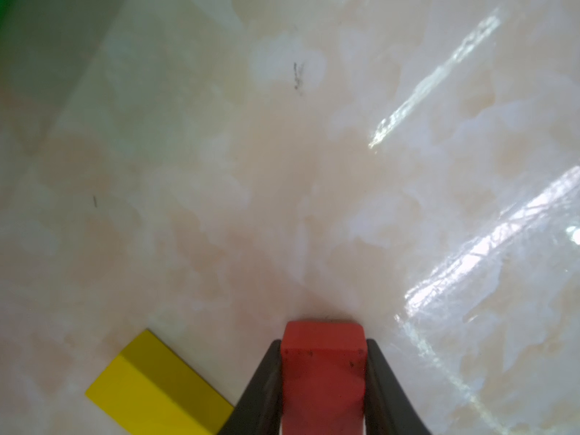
**Which ways, and how much each, should the gripper shift so its fingertips land on the yellow block near (148,390)?**
7 cm to the left, 2 cm down and 0 cm back in the hand's frame.

**camera to the red block near (324,349) distance pls**
About 8 cm from the camera.

